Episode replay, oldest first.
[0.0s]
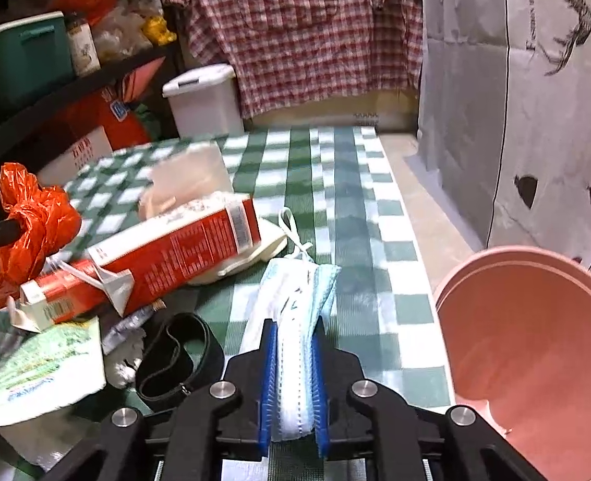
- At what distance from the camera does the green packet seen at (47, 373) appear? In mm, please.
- 125 mm
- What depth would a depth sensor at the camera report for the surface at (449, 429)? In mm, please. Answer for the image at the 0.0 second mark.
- 60 mm
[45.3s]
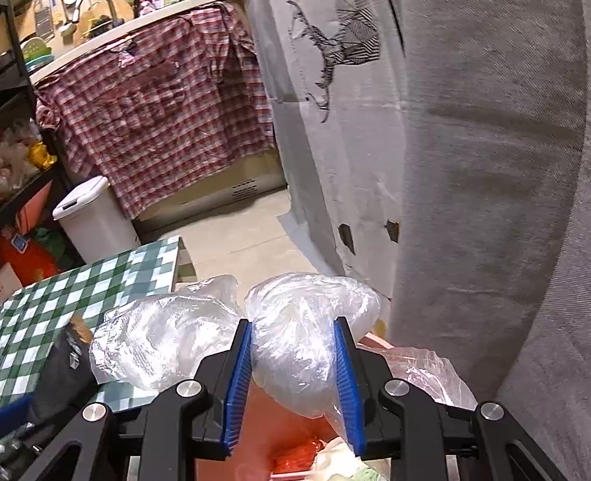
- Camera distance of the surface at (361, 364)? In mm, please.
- 89 mm
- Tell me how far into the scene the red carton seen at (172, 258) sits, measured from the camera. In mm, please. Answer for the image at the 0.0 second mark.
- 196 mm
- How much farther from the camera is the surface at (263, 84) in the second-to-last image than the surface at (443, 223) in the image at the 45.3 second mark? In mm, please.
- 803 mm
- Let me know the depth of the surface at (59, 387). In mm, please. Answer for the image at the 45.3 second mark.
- 132 mm
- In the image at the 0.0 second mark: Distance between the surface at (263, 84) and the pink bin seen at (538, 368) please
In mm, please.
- 1067 mm
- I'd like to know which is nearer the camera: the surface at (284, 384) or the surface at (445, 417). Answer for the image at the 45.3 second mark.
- The surface at (445, 417)
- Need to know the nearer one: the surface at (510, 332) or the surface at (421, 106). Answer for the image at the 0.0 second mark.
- The surface at (510, 332)
